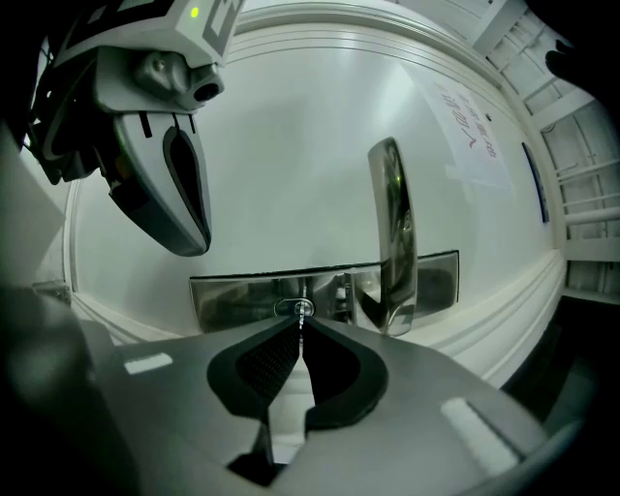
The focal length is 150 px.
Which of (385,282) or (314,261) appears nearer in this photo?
(385,282)

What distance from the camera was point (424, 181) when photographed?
146mm

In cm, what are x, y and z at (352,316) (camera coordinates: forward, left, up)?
(13.0, -4.2, -6.9)

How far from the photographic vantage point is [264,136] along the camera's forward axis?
0.502 ft

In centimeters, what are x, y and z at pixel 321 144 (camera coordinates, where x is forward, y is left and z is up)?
(15.1, -1.4, 11.7)

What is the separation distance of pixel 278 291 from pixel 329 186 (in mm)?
120

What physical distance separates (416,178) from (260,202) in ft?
0.615

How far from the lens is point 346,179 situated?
14.9cm

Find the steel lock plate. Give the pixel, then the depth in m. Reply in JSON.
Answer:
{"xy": [233, 291], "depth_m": 0.139}

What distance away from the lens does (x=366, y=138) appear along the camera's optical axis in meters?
0.149

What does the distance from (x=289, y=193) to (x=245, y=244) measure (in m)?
0.073

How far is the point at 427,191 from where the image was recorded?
0.478 feet

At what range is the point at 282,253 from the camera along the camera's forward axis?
0.492 feet

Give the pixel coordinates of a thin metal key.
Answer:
[301,312]

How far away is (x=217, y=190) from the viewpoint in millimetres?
153

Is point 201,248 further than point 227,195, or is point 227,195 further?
point 227,195

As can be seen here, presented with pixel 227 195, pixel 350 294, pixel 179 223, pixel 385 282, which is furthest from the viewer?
pixel 227 195

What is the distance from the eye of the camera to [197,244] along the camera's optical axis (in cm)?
9.0

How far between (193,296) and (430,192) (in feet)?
1.046

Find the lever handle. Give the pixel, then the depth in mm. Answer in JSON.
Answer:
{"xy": [392, 232], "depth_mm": 85}
